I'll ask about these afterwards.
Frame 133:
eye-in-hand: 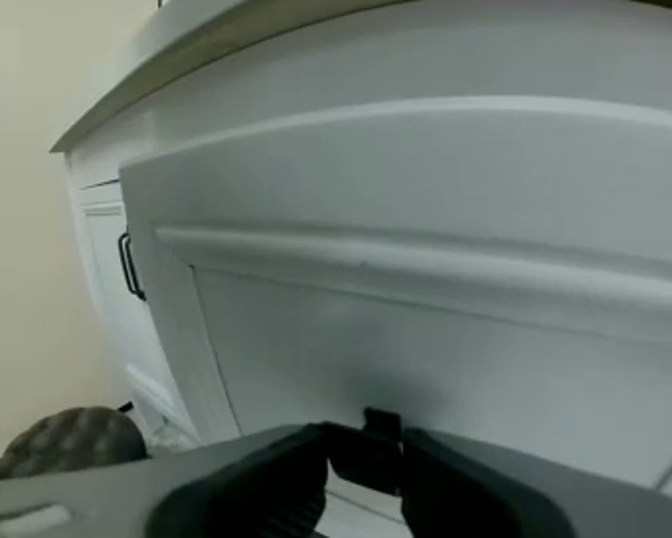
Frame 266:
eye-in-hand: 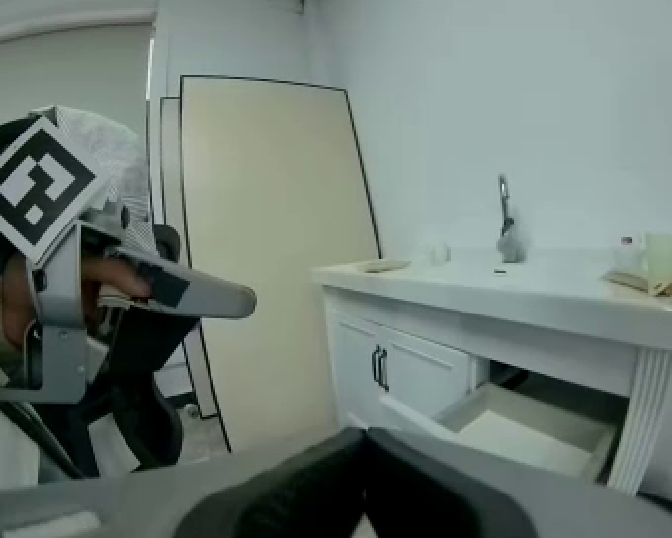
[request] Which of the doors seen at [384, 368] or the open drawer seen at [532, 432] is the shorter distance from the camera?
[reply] open drawer
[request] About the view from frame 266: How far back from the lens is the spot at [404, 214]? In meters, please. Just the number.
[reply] 1.309
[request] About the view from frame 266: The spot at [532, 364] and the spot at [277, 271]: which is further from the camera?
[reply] spot at [277, 271]
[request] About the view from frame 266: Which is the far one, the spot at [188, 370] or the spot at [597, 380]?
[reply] spot at [188, 370]
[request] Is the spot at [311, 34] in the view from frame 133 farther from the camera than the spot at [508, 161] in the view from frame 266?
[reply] no
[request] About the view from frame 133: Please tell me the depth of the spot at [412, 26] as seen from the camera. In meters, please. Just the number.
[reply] 0.143
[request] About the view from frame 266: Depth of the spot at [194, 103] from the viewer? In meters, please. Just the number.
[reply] 1.258
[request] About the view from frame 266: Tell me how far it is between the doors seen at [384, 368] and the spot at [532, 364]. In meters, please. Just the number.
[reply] 0.440
